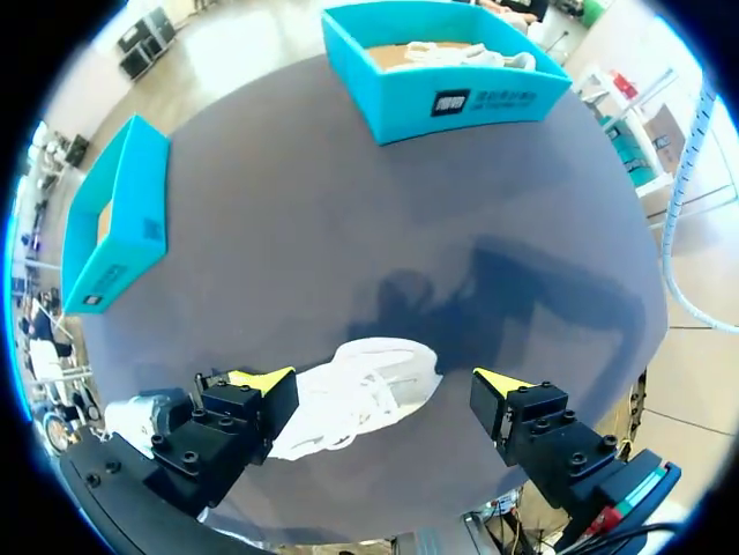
So how far is the point at (398,208) from the point at (310,184) (m)? Roughly is fine.
Answer: 0.13
Compare the depth of the point at (447,87) and the point at (310,184); which is closer to the camera?
Answer: point at (447,87)
Let me know the depth of the point at (290,338). Use m. Roughly is fine.
Answer: 0.30
How far is the point at (398,208) from me, looking through this camera (m)? Roughly is fine.
Answer: 0.32
I need to know if the point at (300,437) is closer than 0.1 metres to the camera. Answer yes or no.
Answer: No.
What's the depth of the point at (372,452) in this frame (m)? Roughly is fine.
Answer: 0.29
Estimate the distance between the camera and the point at (326,169). Use m. Roughly is fine.
Answer: 0.32
The point at (300,437) is how far from the point at (447,87) (m)? Roughly is fine.
Answer: 0.44
